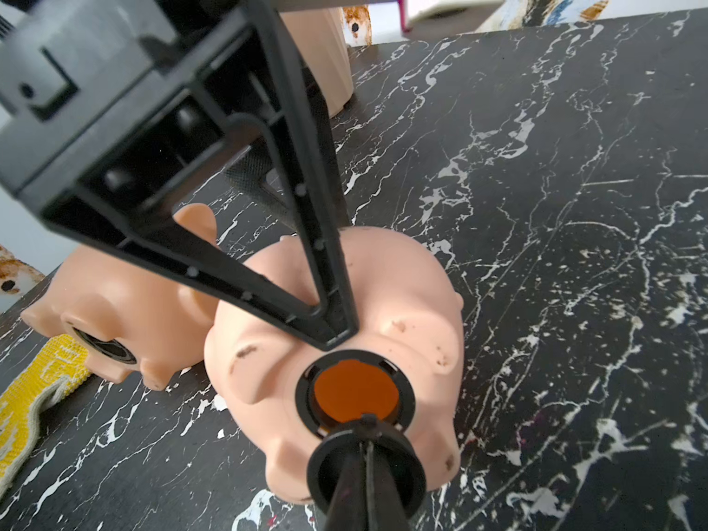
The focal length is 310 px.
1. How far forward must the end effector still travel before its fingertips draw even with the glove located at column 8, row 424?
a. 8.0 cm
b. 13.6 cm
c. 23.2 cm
b.
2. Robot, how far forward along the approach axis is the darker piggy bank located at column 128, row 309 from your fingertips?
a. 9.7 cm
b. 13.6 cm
a.
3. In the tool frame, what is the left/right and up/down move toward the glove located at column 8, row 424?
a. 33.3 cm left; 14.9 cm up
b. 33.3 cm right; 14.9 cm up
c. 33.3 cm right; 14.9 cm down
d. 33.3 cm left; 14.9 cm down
d.
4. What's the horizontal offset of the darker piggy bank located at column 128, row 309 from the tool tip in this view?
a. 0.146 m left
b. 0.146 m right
a.
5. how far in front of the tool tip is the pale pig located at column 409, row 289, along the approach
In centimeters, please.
3.1 cm
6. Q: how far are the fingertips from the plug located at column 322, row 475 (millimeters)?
19 mm
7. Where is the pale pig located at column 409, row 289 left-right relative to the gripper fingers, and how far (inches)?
0.5 in right
